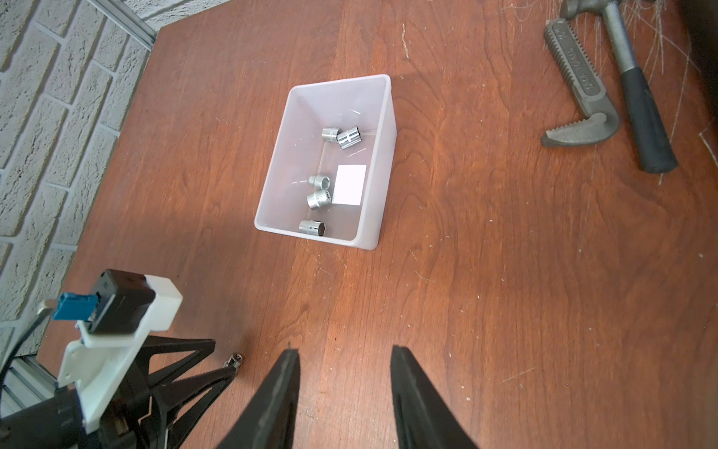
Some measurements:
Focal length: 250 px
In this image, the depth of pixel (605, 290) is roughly 7 in.
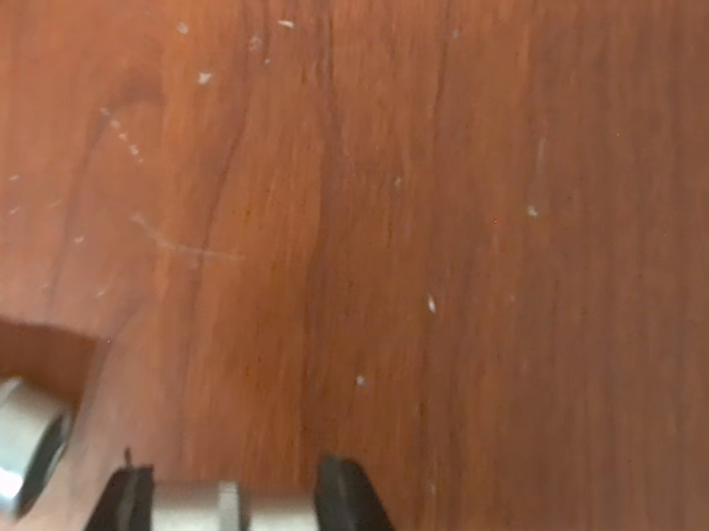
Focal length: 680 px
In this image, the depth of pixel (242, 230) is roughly 5 in.
